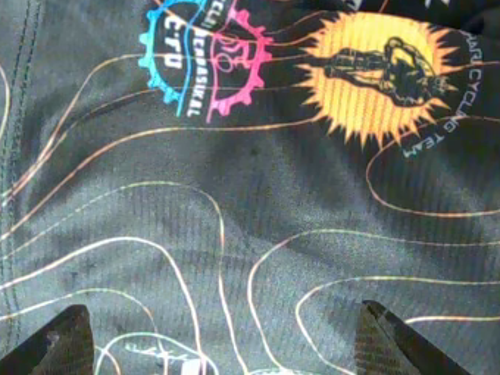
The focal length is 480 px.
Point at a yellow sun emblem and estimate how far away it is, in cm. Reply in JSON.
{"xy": [377, 68], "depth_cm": 12.2}
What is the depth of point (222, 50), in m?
0.135
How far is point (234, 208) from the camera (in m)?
0.137
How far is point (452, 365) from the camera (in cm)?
6.7
